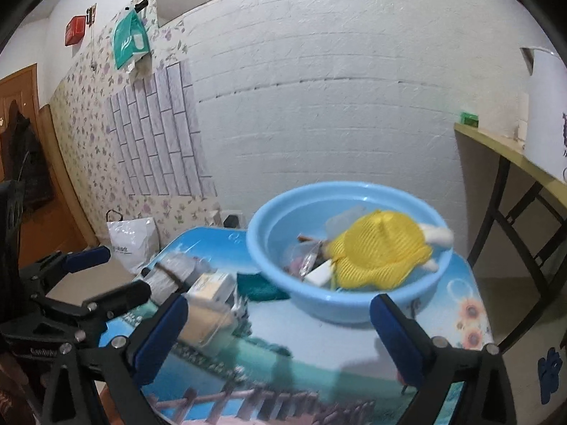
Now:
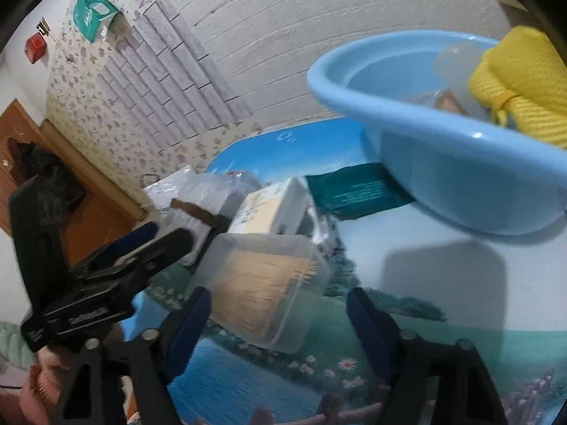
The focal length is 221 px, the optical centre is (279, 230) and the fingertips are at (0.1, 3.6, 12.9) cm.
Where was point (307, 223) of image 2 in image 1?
[231, 298]
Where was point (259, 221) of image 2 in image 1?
[206, 292]
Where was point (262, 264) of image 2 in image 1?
[205, 313]
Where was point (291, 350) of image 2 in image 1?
[212, 357]
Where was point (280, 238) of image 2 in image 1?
[215, 303]
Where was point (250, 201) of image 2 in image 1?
[203, 279]
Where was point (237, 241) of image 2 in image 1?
[192, 299]
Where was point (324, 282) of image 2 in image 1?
[233, 329]
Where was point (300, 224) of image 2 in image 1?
[227, 298]
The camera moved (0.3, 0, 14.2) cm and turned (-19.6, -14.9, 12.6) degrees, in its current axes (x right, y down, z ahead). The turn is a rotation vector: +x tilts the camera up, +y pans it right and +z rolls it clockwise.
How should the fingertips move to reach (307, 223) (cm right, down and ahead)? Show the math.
In image 1: (231, 298)
Lens distortion: too large to triangulate
Depth by eye: about 15.0 cm
Right of the camera = (x - centre x) * depth / focal length = (307 - 279) * 15.0 / 221 = 1.9 cm
Down from the camera = (y - centre y) * depth / focal length = (223 - 230) * 15.0 / 221 = -0.5 cm
Offset = (right, down, depth) - fingertips = (1.9, -0.5, 15.0) - (0.1, 3.6, 12.9) = (1.8, -4.1, 2.1) cm
Between the fingers? no
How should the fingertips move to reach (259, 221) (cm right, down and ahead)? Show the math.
In image 1: (206, 292)
Lens distortion: too large to triangulate
Depth by eye: about 15.2 cm
Right of the camera = (x - centre x) * depth / focal length = (259 - 279) * 15.2 / 221 = -1.4 cm
Down from the camera = (y - centre y) * depth / focal length = (221 - 230) * 15.2 / 221 = -0.6 cm
Offset = (right, down, depth) - fingertips = (-1.4, -0.6, 15.2) - (0.1, 3.6, 12.9) = (-1.5, -4.2, 2.3) cm
Between the fingers? no
